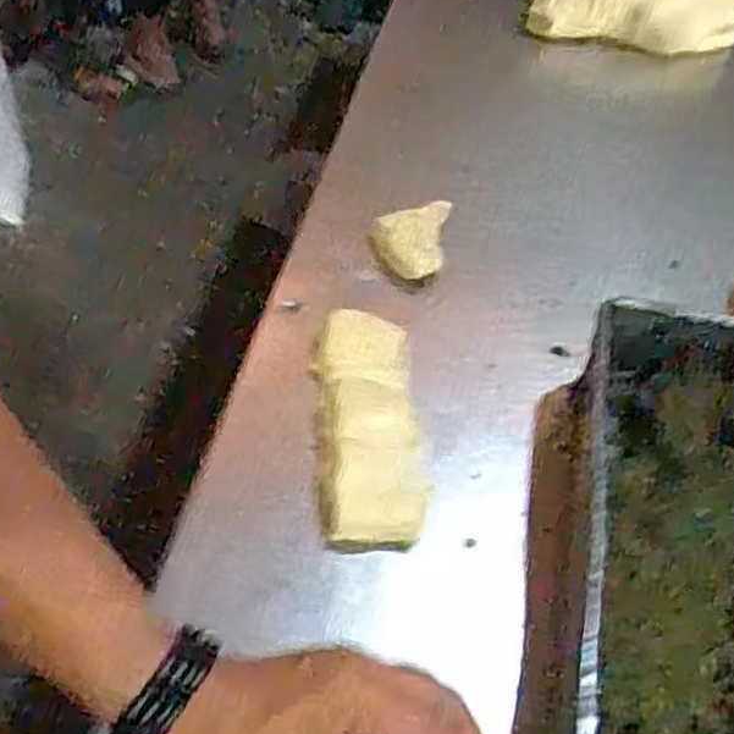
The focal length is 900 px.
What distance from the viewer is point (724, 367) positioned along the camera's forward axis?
56.1 cm

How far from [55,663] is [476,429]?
11.88 inches

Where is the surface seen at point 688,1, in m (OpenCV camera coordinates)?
(0.307, -0.349, 0.857)

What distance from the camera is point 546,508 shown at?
0.545 meters

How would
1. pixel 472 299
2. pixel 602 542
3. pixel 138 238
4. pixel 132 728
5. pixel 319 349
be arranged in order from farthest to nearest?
1. pixel 472 299
2. pixel 319 349
3. pixel 602 542
4. pixel 138 238
5. pixel 132 728

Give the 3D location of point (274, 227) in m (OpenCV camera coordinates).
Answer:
(-0.044, -0.066, 0.426)

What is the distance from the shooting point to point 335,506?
0.523 m

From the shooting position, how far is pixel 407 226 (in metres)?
0.686

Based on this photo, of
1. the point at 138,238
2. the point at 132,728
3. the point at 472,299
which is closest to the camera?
the point at 132,728

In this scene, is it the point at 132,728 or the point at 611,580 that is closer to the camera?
the point at 132,728

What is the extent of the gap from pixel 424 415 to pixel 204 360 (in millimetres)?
150

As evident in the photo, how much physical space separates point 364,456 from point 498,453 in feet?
0.285

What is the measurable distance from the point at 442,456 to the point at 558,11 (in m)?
0.547

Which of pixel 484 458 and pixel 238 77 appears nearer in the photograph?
pixel 238 77

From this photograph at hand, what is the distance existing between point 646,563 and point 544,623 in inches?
2.59

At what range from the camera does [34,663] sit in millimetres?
353

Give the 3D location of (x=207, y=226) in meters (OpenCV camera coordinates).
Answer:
(-0.077, -0.068, 0.432)

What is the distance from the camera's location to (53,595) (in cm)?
34.8

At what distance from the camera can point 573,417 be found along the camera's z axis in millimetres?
586

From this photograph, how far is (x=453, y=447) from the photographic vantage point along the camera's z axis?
0.558 meters

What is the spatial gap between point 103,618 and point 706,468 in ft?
1.157

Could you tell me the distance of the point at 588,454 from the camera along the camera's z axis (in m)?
0.563

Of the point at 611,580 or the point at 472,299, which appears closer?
the point at 611,580
